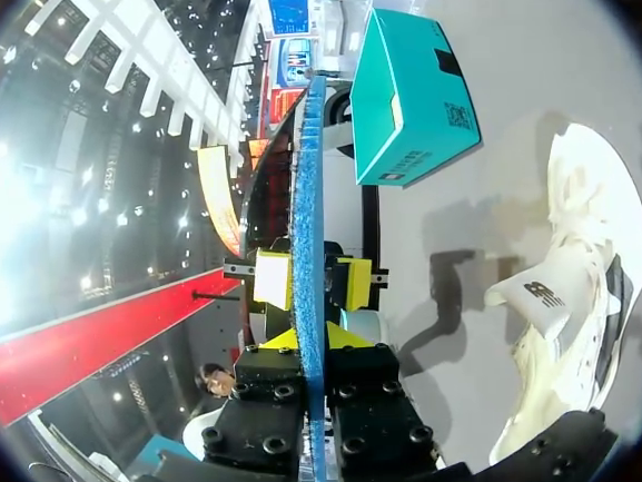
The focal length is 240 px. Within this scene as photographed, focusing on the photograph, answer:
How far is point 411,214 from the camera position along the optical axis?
601 millimetres

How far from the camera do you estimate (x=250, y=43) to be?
5875mm

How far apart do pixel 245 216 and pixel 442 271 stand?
7.543ft

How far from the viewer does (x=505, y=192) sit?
0.244 m

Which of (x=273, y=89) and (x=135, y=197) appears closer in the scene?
(x=135, y=197)

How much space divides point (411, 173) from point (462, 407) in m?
0.501

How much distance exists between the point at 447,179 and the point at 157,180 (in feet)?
19.957

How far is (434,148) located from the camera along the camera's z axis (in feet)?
1.107

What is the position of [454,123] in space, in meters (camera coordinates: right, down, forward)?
(0.197, -0.172, 0.275)

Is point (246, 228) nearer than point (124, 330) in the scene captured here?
Yes

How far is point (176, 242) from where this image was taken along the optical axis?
17.359 feet

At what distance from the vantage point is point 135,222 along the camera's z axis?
4082mm

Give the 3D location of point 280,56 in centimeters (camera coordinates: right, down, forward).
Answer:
(-117.8, -555.4, 543.5)

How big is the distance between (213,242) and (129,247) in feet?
8.402

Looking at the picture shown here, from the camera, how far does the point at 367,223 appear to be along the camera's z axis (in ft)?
8.431

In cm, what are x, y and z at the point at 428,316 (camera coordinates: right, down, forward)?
(25.0, 17.5, 48.6)

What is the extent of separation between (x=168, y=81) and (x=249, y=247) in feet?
18.125

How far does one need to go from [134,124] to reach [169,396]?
7009mm

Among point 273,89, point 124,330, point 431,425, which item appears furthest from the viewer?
point 273,89

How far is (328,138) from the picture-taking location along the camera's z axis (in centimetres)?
77.5

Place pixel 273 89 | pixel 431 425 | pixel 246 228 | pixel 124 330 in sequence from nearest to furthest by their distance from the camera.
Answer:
1. pixel 431 425
2. pixel 246 228
3. pixel 124 330
4. pixel 273 89

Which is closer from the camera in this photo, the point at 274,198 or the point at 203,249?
the point at 274,198

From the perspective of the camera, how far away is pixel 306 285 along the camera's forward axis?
0.063 metres
